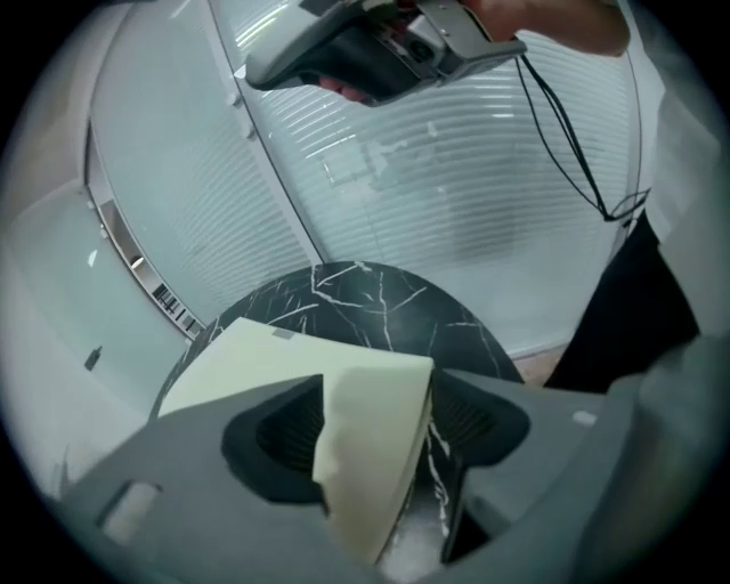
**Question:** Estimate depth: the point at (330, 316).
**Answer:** It's about 28.0 cm away.

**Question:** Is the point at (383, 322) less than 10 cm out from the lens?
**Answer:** no

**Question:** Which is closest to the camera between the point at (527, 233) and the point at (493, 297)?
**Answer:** Should be the point at (527, 233).

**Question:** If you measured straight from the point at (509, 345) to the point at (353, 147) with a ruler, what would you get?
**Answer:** My estimate is 98.4 cm.

